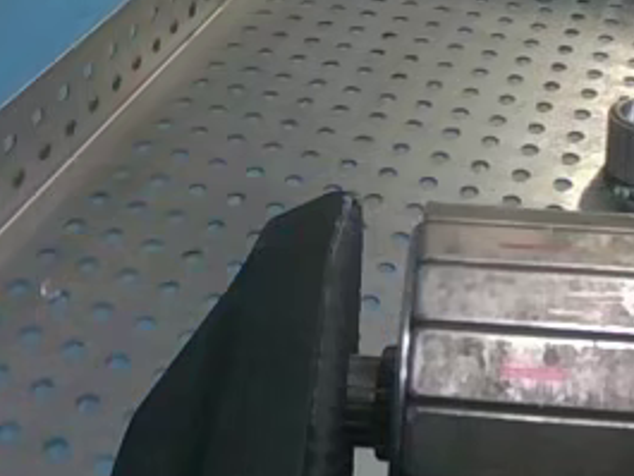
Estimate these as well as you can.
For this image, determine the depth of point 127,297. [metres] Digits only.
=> 0.291
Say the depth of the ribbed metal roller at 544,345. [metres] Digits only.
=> 0.078
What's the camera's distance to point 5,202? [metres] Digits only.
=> 0.318
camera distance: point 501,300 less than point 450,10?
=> Yes
